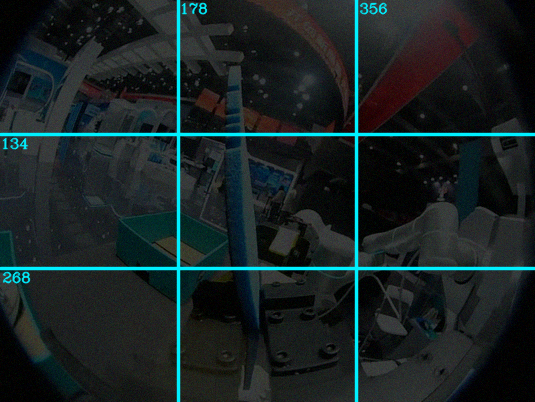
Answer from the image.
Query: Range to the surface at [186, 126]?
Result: 6.48 metres.
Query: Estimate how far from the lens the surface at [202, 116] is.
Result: 6.48 metres.
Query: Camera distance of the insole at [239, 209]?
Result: 0.06 metres.
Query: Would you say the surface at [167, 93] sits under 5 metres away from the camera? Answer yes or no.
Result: No.
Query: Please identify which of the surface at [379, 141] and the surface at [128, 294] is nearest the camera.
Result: The surface at [128, 294].
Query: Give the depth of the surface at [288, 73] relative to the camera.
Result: 4.62 metres.
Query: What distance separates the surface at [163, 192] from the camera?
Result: 4.36 metres.
